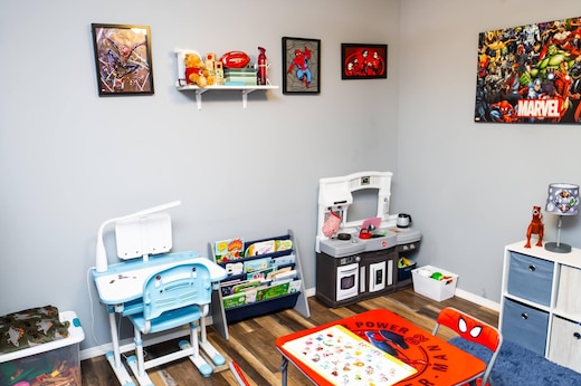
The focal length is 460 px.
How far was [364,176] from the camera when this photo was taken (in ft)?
12.7

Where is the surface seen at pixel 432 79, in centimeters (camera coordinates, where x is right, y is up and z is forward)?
(115, 91, 376)

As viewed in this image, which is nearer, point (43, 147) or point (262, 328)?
point (43, 147)

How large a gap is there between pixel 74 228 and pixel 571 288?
2916 mm

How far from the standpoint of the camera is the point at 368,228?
12.4 feet

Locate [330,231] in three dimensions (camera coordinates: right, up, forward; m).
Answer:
(0.31, -0.30, 3.60)

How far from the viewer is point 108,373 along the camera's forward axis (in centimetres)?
271

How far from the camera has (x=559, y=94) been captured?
117 inches

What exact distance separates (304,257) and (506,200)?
156 centimetres

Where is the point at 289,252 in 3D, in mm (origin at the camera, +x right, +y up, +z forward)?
(-5, -454, 3496)

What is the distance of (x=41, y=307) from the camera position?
2.66 m

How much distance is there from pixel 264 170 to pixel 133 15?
1.34 meters

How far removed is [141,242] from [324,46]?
199cm

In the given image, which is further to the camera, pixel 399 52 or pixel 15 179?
pixel 399 52

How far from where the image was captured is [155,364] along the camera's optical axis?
2.69 m

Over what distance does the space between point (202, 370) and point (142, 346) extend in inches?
17.6

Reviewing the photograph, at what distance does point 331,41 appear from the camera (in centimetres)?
359

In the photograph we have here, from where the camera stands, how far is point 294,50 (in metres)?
3.38

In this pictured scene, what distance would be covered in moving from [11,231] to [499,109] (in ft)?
10.6

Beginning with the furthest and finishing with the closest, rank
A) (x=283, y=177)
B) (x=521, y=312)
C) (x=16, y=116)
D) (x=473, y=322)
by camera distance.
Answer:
(x=283, y=177), (x=521, y=312), (x=16, y=116), (x=473, y=322)

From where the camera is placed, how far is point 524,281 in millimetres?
2873

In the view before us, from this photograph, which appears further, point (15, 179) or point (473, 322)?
point (15, 179)

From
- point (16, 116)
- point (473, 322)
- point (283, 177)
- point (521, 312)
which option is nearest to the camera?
point (473, 322)
